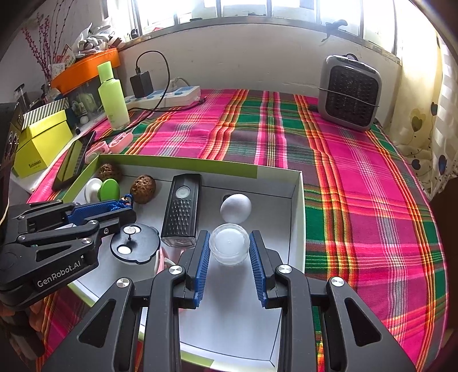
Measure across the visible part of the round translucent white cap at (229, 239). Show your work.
True size ~ 2.9 cm
Edge pixels: (229, 223), (229, 265)
Size in the image = 265 - 223 = 42 px
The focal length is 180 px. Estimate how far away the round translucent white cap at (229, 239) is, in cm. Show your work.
Depth = focal length * true size / size in the image = 180 * 2.9 / 42 = 12.4 cm
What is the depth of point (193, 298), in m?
0.07
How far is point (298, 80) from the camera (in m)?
0.40
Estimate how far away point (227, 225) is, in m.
0.12
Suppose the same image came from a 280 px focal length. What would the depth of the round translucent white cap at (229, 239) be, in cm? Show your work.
Depth = focal length * true size / size in the image = 280 * 2.9 / 42 = 19.3 cm
